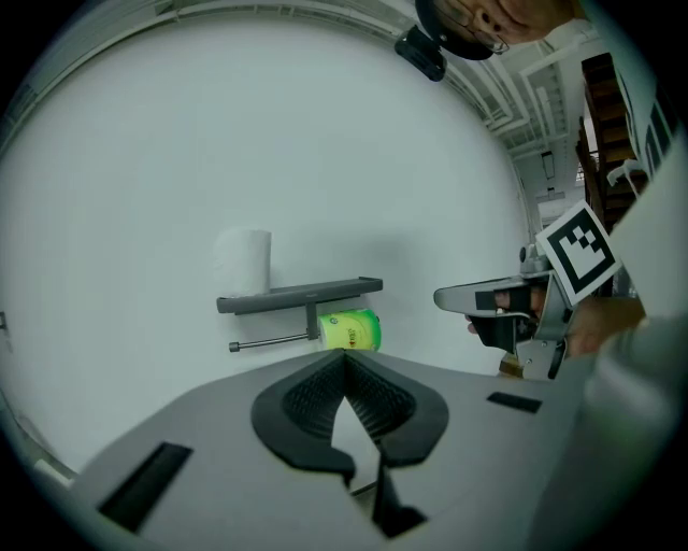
range offset the point at <483, 265> behind the point at <384, 232> (cm) ... 23.4
farther item, the bar at <269, 343> vs the point at <420, 243> ... point at <420, 243>
the point at <304, 140> vs the point at <216, 357> farther ... point at <304, 140>
